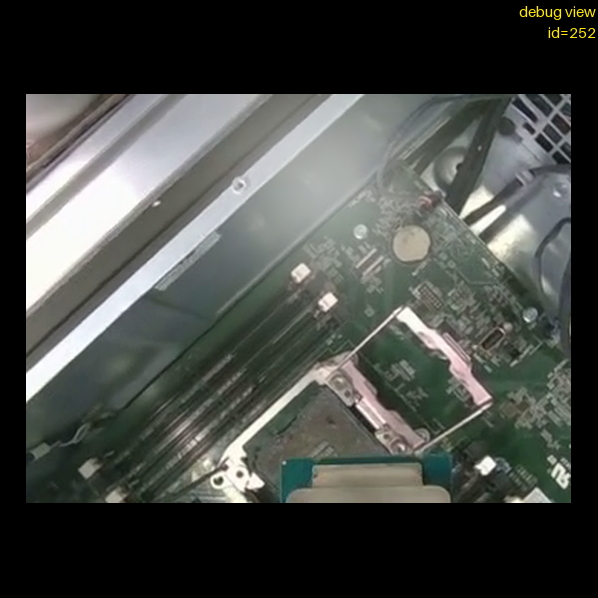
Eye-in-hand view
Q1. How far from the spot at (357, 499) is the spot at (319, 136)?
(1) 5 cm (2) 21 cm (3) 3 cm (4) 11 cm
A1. (4) 11 cm

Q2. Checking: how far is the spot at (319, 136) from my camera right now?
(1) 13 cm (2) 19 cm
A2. (2) 19 cm

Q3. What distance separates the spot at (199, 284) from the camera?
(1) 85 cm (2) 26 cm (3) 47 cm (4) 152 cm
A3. (2) 26 cm

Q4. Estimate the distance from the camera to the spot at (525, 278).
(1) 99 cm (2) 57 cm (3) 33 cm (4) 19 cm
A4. (3) 33 cm

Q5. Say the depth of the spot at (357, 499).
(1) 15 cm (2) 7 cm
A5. (1) 15 cm

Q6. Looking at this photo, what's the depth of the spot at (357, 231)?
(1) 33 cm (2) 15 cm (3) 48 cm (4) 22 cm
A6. (1) 33 cm

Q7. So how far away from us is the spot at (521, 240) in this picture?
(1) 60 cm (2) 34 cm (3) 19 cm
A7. (2) 34 cm

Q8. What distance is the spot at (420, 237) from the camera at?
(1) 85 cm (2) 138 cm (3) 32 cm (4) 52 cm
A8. (3) 32 cm

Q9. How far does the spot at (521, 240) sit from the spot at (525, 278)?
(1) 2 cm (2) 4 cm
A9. (1) 2 cm

